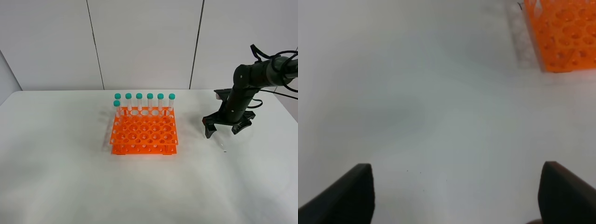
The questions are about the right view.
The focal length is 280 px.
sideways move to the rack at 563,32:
Right by 6.5 in
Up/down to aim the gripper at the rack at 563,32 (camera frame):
Up
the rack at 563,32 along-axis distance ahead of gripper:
12.9 in
